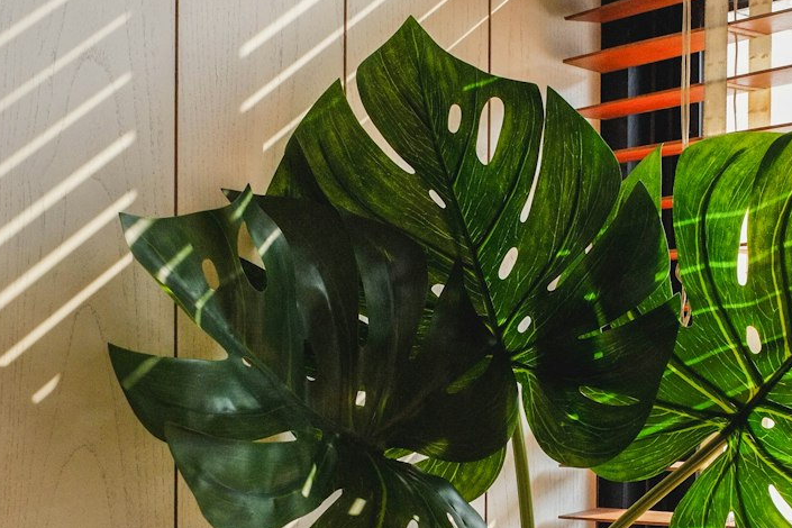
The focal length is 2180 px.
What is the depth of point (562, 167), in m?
1.43
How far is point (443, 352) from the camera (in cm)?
138.0
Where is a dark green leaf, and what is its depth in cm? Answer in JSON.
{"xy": [325, 404], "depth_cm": 138.0}
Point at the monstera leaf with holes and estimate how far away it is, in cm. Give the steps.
Location: (508, 231)
Edge pixels: (362, 63), (653, 398)
Span in pixels = sqrt((653 - 362)**2 + (398 - 63)**2) = 444 px
True span ~ 29.1 cm
Depth = focal length * true span / span in pixels = 2180 * 29.1 / 444 = 142.9 cm
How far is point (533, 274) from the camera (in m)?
1.45
